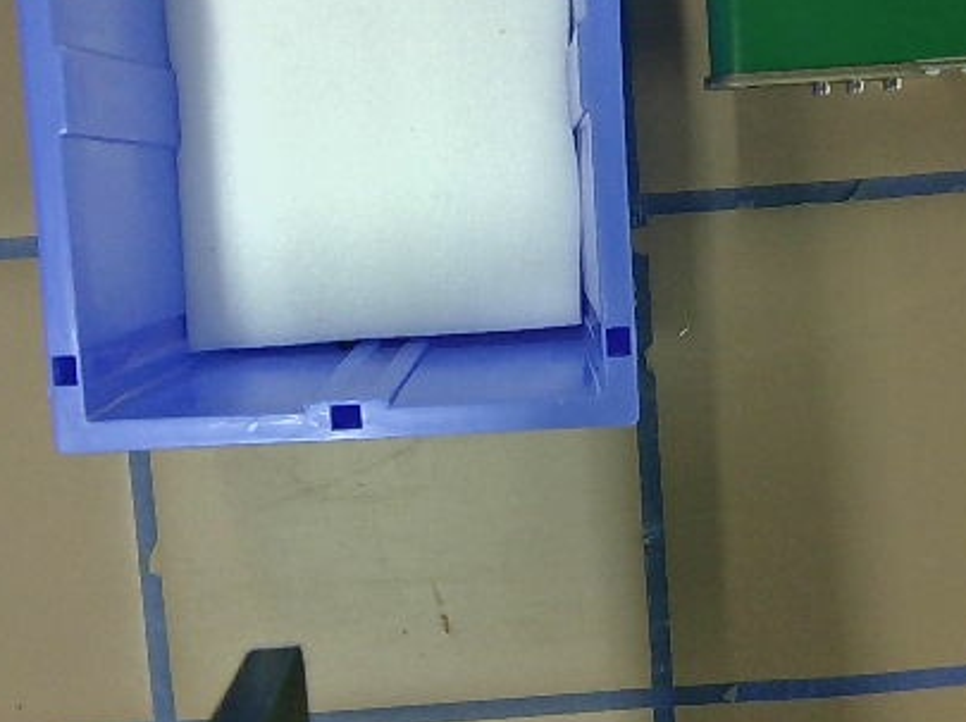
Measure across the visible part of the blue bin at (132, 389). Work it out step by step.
Actual span ≈ 20.2 cm
Edges: (27, 77), (621, 53)
Apparent span = √((621 − 27)² + (77 − 53)²) = 594 px
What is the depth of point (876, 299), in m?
0.520
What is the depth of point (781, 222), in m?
0.517
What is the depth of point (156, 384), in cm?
43.8
